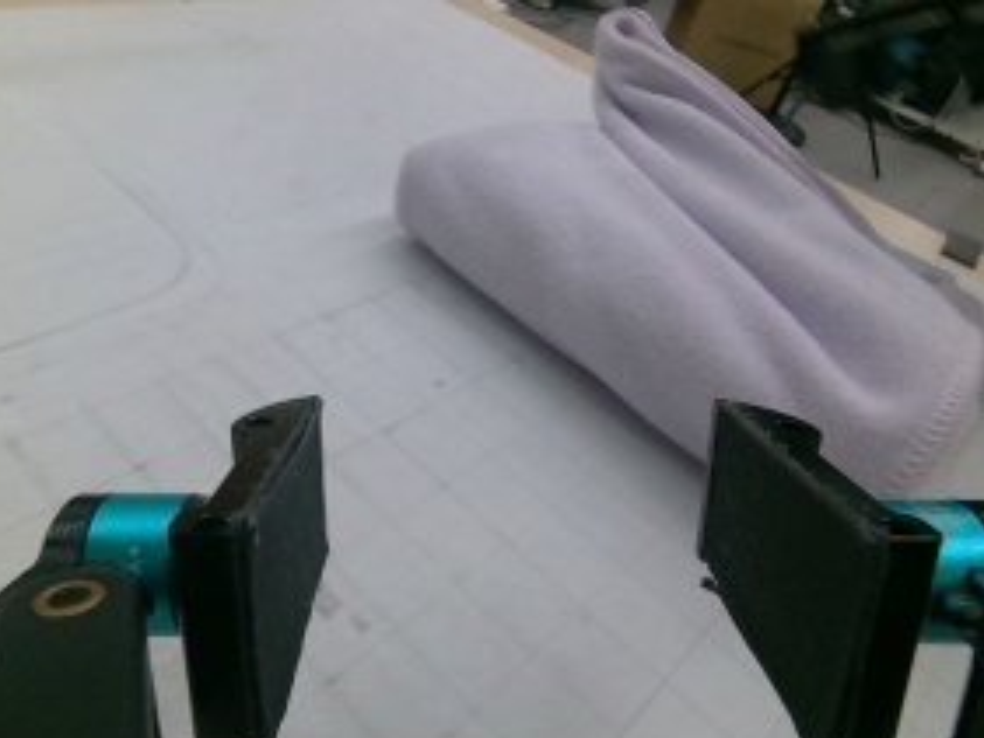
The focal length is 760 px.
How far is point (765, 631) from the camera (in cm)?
8.7
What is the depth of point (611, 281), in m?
0.225
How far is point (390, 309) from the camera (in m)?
0.252
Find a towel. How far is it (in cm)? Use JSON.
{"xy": [716, 281], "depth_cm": 22.3}
